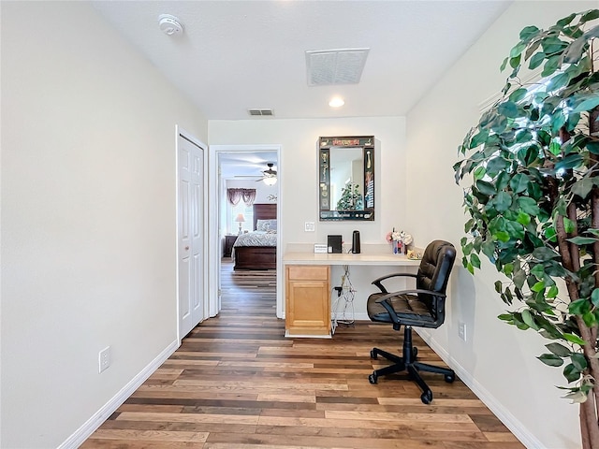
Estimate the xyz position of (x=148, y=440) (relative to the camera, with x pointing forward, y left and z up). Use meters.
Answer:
(1.54, 0.84, -1.20)

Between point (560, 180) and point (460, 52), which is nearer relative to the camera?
point (560, 180)

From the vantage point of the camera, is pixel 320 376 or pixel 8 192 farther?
pixel 320 376

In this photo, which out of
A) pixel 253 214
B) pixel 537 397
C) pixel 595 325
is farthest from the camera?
pixel 253 214

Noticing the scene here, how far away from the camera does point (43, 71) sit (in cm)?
133

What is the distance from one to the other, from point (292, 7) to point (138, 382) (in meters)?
2.69

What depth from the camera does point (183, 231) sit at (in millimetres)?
2787

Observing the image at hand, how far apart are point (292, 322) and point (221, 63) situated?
7.93 feet

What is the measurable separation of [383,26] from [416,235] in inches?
78.7

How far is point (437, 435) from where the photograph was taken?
1.57 m

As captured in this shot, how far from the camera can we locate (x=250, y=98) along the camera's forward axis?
110 inches

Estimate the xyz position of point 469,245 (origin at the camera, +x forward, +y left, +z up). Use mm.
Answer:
(1035, -631, -78)

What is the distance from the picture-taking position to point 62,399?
1.42 metres

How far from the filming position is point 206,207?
3371 mm

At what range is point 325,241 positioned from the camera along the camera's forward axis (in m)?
3.39

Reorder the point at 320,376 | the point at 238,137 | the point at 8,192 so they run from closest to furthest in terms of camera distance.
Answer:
the point at 8,192 → the point at 320,376 → the point at 238,137

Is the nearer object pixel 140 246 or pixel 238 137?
pixel 140 246

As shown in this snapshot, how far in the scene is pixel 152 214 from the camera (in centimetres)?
221

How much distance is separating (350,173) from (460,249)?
1566 millimetres

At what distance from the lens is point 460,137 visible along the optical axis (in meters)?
2.12

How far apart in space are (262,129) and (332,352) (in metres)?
2.60

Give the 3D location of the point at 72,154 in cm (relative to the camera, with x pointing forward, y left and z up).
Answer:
(149, 121, 37)

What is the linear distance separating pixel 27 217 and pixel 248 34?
5.29ft
